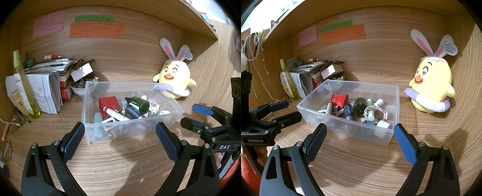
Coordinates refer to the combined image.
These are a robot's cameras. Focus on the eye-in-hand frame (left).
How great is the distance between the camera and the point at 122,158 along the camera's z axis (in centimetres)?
17.2

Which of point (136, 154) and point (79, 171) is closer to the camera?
point (79, 171)

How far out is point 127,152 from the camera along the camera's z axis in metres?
0.186

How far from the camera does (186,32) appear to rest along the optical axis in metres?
0.294

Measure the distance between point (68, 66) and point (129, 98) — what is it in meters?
0.229

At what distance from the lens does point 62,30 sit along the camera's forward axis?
0.736ft

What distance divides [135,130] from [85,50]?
0.319 metres

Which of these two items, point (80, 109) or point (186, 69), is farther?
point (186, 69)

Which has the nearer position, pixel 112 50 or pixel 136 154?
pixel 136 154

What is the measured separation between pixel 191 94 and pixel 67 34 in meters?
0.591

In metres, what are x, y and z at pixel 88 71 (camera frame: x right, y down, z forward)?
(-0.105, -0.086, 0.283)

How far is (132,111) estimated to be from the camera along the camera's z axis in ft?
0.808

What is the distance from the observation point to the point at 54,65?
0.208 metres

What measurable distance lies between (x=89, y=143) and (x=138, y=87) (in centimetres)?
23.5

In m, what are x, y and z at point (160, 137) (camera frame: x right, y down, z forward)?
(0.047, 0.047, 0.096)

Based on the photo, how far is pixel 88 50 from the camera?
0.999 feet

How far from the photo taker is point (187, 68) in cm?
30.4

